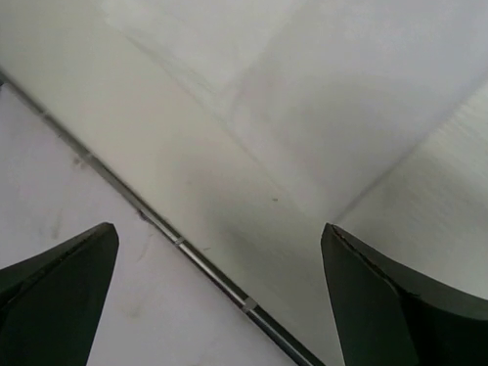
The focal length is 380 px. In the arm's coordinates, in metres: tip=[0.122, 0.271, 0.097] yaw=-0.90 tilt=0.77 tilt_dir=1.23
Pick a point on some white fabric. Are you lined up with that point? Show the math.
White fabric: at (396, 32)
Where the gripper would land, going straight down: (291, 187)
Gap right in the image ≈ 0.048 m
Gap up in the image ≈ 0.080 m
Image right, in the arm's axes = (cos(yaw), sin(yaw)) = (cos(-0.90), sin(-0.90)) = (0.622, -0.783)
Image up, in the arm's axes = (-sin(yaw), cos(yaw)) = (0.783, 0.622)
Move = gap right × image right + gap up × image up = 0.048 × (0.622, -0.783) + 0.080 × (0.783, 0.622) = (0.092, 0.012) m
Target = tip + move = (0.122, 0.271) + (0.092, 0.012) = (0.214, 0.283) m
Distance to move = √(0.092² + 0.012²) = 0.093 m
Lined up (within 0.02 m)? 0.093 ≥ 0.02, so no
